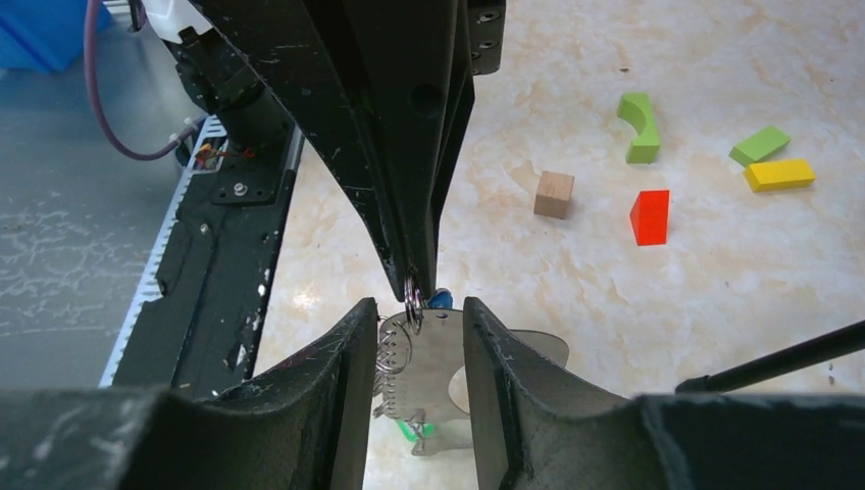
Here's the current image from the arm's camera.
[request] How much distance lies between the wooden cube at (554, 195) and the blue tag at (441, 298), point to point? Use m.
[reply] 0.261 m.
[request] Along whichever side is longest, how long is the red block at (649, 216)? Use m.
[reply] 0.049 m.
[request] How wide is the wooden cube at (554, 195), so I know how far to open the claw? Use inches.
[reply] 1.1 in.
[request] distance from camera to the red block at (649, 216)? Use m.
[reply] 0.385 m.
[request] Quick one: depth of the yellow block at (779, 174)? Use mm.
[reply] 402 mm.
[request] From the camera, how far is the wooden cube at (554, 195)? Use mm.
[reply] 395 mm.
